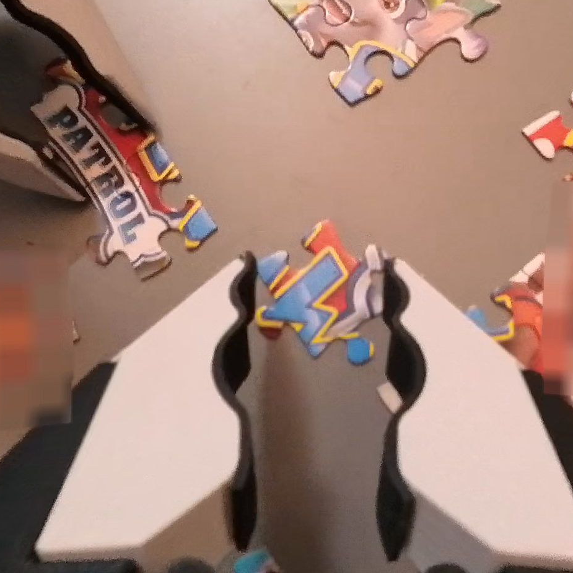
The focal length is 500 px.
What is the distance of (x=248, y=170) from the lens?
0.604 feet

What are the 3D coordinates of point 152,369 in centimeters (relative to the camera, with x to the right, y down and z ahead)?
(-2.4, 1.5, 9.3)

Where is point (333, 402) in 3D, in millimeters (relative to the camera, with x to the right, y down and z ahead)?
(17, 41, 171)

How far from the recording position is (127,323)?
0.595ft

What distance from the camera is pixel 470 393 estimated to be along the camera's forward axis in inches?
3.30

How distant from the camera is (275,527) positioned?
168mm

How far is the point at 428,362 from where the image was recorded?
9.2 centimetres

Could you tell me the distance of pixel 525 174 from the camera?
17.3cm

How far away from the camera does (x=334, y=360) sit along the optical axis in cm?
17.3

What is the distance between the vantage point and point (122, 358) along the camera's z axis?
0.096 meters

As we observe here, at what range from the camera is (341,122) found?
0.599 feet
